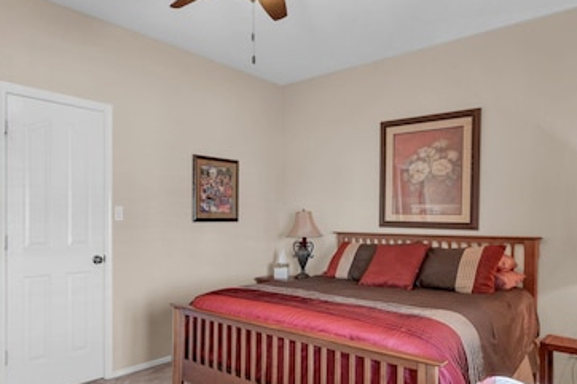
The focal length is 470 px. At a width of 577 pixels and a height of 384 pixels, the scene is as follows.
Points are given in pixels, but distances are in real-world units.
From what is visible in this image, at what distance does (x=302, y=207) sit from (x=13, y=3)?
308 cm

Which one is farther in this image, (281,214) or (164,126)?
(281,214)

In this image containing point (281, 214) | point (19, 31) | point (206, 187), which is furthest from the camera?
point (281, 214)

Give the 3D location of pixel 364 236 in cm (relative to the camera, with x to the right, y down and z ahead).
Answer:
(66, 42, 443)

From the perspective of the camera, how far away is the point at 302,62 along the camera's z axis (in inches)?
175

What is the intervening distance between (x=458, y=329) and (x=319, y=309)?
2.23 ft

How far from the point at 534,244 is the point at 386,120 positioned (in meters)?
1.53

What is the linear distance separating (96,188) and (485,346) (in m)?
2.62

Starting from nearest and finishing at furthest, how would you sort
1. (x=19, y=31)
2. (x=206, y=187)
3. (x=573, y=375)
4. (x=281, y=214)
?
1. (x=19, y=31)
2. (x=573, y=375)
3. (x=206, y=187)
4. (x=281, y=214)

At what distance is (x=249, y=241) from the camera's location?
4694 mm

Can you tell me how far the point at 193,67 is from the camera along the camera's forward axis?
414 cm

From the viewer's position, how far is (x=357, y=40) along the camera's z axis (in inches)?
156

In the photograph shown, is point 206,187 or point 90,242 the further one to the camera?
point 206,187

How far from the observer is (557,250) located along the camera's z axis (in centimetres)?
357

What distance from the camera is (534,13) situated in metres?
3.63

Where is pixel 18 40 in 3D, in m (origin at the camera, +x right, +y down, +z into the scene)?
(-1.73, -0.97, 2.87)

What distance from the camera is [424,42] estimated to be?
4073 mm

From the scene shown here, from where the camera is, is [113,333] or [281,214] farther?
[281,214]

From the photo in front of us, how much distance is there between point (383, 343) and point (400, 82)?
2717 millimetres

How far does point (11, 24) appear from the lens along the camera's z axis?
2835mm

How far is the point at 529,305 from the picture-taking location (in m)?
3.44

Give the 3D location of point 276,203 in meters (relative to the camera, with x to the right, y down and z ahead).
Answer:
(-0.15, 0.13, 5.02)

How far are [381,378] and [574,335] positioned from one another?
2047mm
